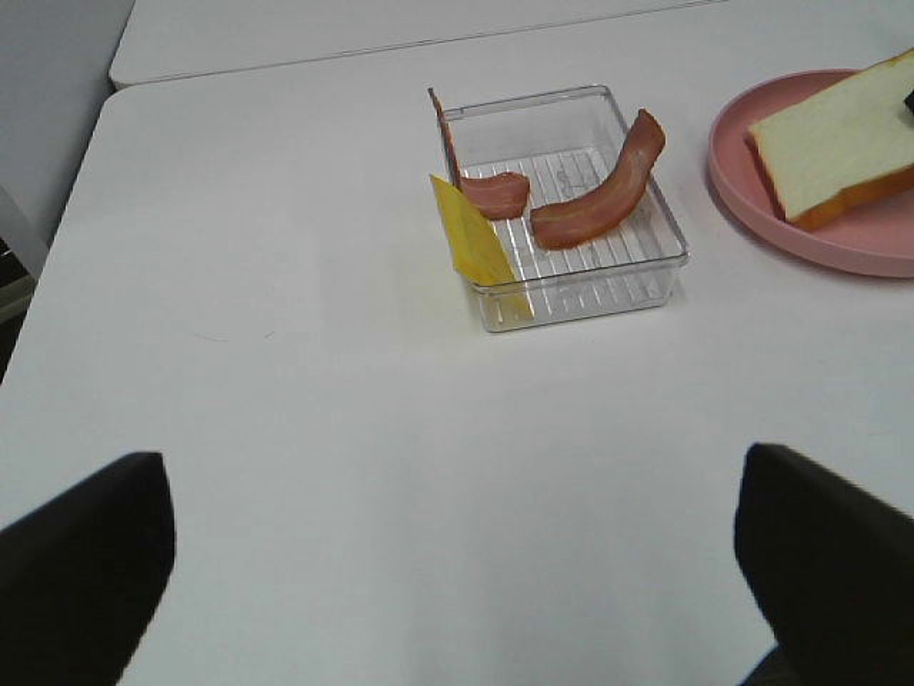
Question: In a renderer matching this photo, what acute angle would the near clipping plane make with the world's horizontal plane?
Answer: 38 deg.

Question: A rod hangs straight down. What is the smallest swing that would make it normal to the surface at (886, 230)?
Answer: 4 deg.

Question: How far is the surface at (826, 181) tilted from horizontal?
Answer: 18 deg.

